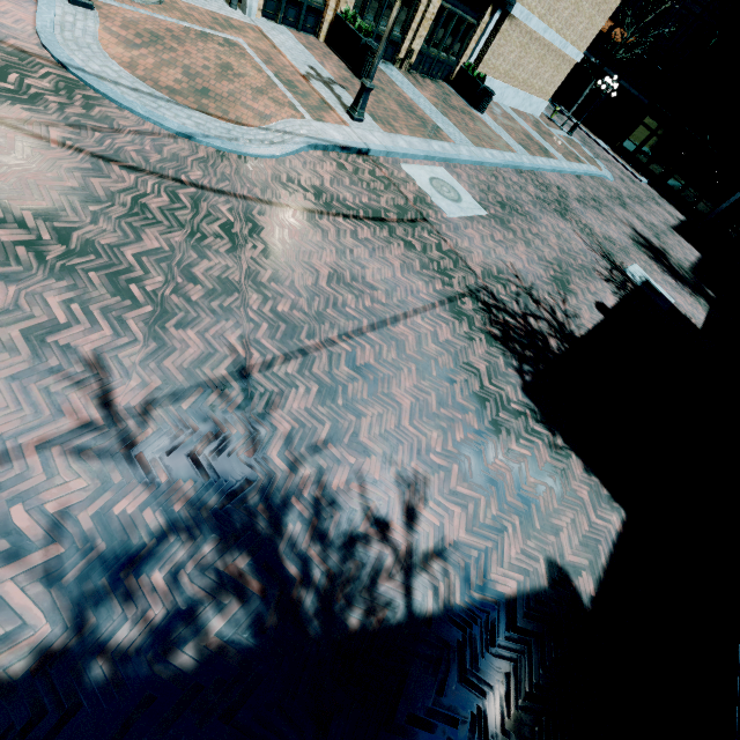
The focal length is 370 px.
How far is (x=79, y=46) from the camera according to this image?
624 centimetres

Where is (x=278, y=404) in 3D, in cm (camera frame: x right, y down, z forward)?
(-106, 39, 425)

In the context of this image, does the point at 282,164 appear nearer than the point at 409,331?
No

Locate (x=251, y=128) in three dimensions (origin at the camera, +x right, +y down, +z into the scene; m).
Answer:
(-2.33, -4.73, 7.26)

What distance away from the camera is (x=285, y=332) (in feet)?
16.0

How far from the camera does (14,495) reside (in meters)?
2.83

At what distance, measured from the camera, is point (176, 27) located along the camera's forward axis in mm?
8086

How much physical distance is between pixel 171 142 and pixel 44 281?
3.55m

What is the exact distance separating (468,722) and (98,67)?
403 inches

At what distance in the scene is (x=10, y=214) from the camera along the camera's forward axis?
13.4 feet

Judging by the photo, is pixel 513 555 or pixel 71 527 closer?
pixel 71 527

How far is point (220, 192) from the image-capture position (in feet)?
19.3

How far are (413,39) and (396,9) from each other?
7.85m

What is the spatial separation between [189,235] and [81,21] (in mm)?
5300

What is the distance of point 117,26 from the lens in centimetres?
703

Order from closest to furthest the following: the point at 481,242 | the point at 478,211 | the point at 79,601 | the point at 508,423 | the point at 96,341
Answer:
the point at 79,601 < the point at 96,341 < the point at 508,423 < the point at 481,242 < the point at 478,211

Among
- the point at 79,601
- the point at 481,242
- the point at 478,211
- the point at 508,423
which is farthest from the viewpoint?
the point at 478,211

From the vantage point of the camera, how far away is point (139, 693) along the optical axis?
255 cm

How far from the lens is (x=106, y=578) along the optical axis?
2.80 meters

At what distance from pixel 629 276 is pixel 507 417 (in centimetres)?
1129

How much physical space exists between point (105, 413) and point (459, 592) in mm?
3972

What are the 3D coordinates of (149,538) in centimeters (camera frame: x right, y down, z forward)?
(-181, 139, 305)

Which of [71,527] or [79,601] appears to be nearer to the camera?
[79,601]
